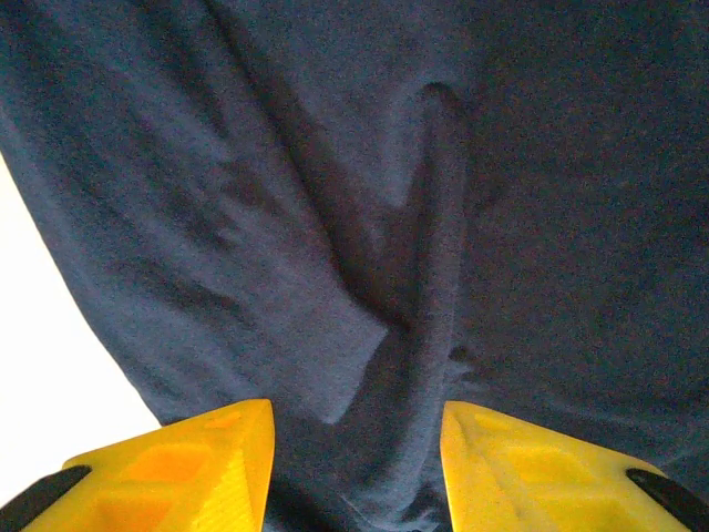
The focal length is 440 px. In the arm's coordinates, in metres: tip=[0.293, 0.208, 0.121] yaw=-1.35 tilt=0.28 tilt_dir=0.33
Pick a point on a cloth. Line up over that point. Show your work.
Cloth: at (352, 213)
Spot straight below the gripper: (364, 297)
Error right in the picture ≈ -0.005 m
Error up in the picture ≈ 0.038 m
Picture right, in the arm's axes = (cos(yaw), sin(yaw)) = (cos(-1.35), sin(-1.35)) = (0.219, -0.976)
Picture up, in the arm's axes = (-sin(yaw), cos(yaw)) = (0.976, 0.219)
Move = error right × picture right + error up × picture up = -0.005 × (0.219, -0.976) + 0.038 × (0.976, 0.219) = (0.036, 0.013) m
New position = tip + move = (0.293, 0.208) + (0.036, 0.013) = (0.329, 0.221) m
Distance to move = √(0.036² + 0.013²) = 0.038 m
Lined up to begin with (within 0.02 m)? 0.038 ≥ 0.02, so no
